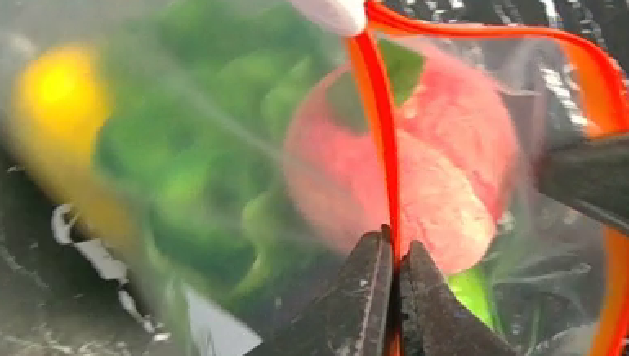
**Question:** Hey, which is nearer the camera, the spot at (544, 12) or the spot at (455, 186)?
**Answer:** the spot at (455, 186)

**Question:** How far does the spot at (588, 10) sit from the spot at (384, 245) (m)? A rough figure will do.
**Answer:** It comes to 0.56 m.

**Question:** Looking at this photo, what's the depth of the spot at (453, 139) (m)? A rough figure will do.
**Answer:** The camera is 0.19 m from the spot at (453, 139).

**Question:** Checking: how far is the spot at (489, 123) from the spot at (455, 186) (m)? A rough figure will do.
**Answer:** The distance is about 0.02 m.

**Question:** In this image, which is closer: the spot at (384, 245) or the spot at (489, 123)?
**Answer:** the spot at (384, 245)

